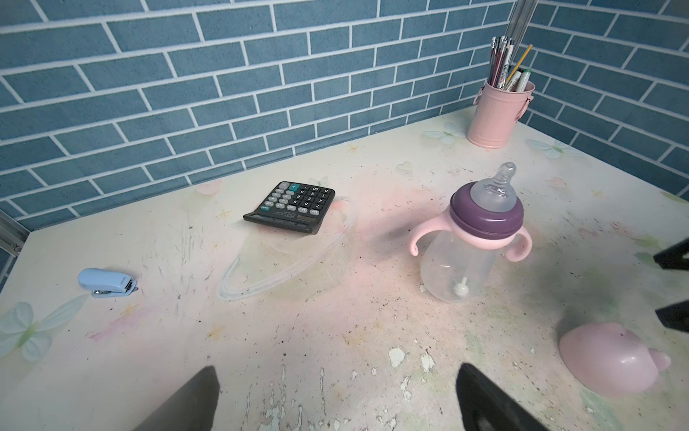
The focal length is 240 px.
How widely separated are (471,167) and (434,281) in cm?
32.0

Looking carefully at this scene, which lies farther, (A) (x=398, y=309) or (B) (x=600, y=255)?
(B) (x=600, y=255)

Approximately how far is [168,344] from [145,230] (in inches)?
8.72

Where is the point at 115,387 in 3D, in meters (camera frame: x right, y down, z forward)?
(-0.246, 0.162, 0.267)

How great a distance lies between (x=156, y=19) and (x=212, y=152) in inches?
8.11

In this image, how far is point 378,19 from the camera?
0.500 meters

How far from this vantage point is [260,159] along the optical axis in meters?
0.568

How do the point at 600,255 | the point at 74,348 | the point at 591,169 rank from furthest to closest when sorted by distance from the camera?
1. the point at 591,169
2. the point at 600,255
3. the point at 74,348

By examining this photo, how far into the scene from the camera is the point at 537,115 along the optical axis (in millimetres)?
670

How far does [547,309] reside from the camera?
12.51 inches

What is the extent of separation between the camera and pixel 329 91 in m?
0.546

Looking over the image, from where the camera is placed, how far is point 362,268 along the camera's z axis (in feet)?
1.183

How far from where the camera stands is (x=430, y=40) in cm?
57.4

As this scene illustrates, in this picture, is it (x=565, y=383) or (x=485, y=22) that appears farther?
(x=485, y=22)

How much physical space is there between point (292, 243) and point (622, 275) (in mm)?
489

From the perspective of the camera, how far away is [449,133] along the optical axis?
2.041 feet

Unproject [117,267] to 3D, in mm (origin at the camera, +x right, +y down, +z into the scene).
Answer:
(-337, 52, 371)

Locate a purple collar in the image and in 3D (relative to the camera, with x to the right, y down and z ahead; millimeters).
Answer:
(485, 220), at (142, -9, 229)
